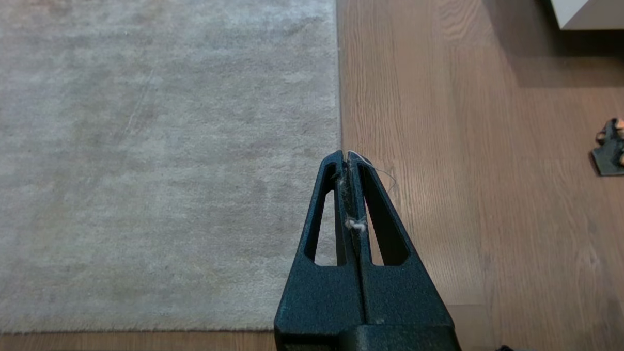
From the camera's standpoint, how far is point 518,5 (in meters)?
0.87

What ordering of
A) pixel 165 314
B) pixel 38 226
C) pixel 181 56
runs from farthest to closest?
pixel 181 56 → pixel 38 226 → pixel 165 314

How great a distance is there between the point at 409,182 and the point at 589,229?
0.38 meters

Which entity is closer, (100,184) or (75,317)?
(75,317)

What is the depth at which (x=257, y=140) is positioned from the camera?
741 millimetres

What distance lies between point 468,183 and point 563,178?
0.21 m

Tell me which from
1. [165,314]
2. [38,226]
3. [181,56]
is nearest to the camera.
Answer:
[165,314]

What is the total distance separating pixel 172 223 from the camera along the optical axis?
2.249 ft

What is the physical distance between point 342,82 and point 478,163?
0.36 metres

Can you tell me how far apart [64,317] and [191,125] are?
17.87 inches

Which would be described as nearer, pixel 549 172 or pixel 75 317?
pixel 75 317

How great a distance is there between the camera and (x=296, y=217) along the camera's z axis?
687 mm

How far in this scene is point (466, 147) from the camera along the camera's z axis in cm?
73.5

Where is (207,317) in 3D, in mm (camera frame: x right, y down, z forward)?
(-194, 266, 620)

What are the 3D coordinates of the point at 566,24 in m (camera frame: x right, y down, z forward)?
(0.537, -0.320, 0.695)

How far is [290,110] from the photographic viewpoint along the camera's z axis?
764mm

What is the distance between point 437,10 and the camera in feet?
2.84

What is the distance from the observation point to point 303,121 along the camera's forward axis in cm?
75.5

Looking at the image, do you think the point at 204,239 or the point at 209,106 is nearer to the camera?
the point at 204,239

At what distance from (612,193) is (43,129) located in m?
1.25

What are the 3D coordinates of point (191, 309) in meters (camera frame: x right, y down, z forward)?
(-0.227, 0.254, 0.627)

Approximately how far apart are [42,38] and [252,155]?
24.52 inches

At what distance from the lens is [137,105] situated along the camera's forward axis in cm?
77.1
